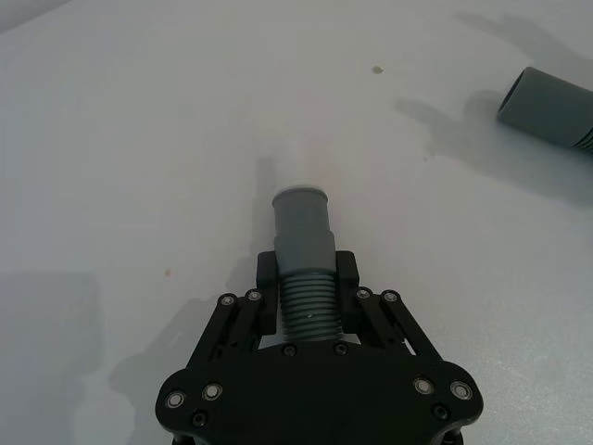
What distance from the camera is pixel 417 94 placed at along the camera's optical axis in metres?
0.228

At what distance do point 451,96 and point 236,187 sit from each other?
145 mm

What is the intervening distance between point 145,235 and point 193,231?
1.00 inches

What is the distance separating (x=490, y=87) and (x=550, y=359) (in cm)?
16.1

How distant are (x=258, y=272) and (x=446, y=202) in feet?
0.360

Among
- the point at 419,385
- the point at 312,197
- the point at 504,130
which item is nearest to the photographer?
the point at 419,385

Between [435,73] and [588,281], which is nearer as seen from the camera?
[588,281]

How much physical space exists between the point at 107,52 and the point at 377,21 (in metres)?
0.191

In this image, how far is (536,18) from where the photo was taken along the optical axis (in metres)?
0.253

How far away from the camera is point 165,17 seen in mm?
266

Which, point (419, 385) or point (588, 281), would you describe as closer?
point (419, 385)

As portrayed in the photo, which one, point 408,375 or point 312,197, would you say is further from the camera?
point 312,197

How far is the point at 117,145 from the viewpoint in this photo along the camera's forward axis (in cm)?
21.8

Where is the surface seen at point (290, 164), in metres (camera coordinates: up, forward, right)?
(0.034, 0.209, -0.003)

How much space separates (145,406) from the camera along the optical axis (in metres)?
0.157

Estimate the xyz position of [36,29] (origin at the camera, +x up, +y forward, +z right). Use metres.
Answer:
(0.141, 0.261, -0.187)

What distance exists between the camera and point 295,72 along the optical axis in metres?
0.239

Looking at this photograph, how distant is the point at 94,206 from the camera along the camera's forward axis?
0.200 metres

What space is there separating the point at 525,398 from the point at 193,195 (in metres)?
0.187

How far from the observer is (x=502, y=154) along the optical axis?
0.208 meters

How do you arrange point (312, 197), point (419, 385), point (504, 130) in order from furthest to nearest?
point (504, 130), point (312, 197), point (419, 385)

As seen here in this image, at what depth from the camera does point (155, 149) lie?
21.6 centimetres

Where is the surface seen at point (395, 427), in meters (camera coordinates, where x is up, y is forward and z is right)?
(-0.050, 0.089, 0.024)
